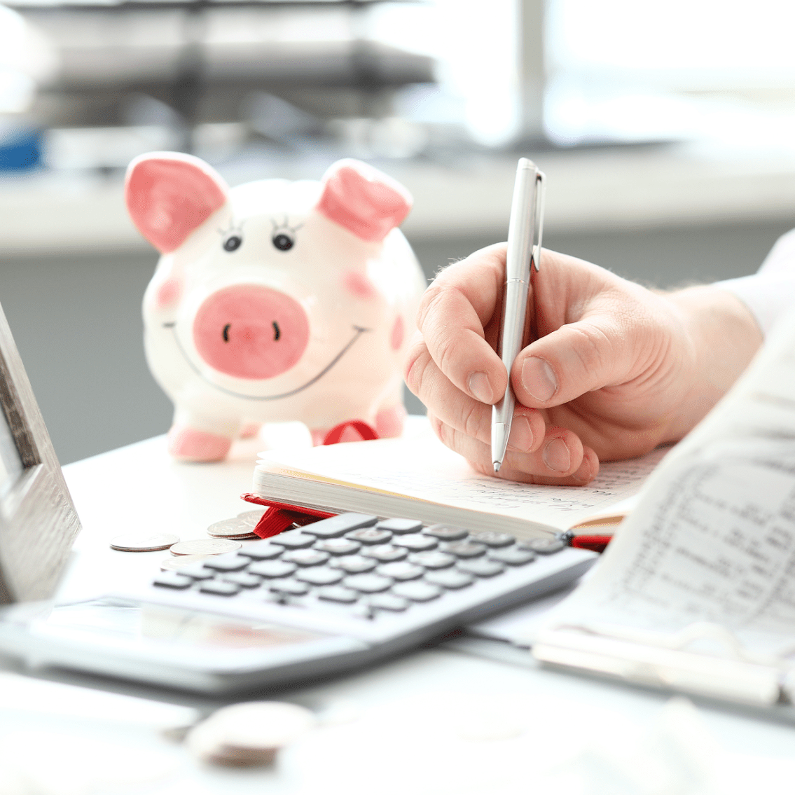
Not the length, the width: how wide is the piggy bank located at 274,300?
A. 149 mm
B. 86 mm
A
How long is the pen clip please?
A. 40 mm
B. 24 mm
A
Between the piggy bank located at 274,300 and the open notebook located at 445,488, how far is it?
A. 143 mm
B. 88 mm
C. 383 mm
D. 234 mm
A
how far the coin located at 249,733 from the pen clip located at 539,218
A. 1042 mm
B. 301 mm
C. 1938 mm
D. 560 mm
B
